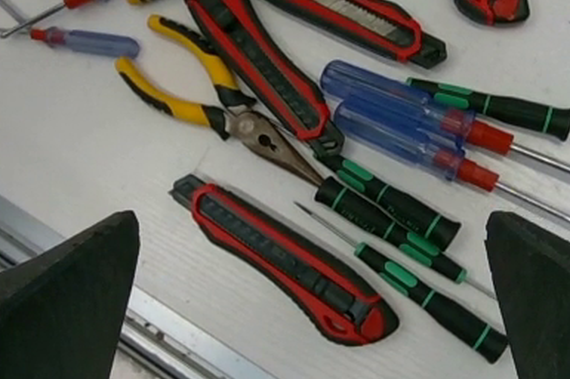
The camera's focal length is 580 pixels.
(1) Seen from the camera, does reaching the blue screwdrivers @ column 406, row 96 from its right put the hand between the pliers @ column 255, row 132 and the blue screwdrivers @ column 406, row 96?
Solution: no
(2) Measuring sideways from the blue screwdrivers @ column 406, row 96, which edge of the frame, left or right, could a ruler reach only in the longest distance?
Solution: left
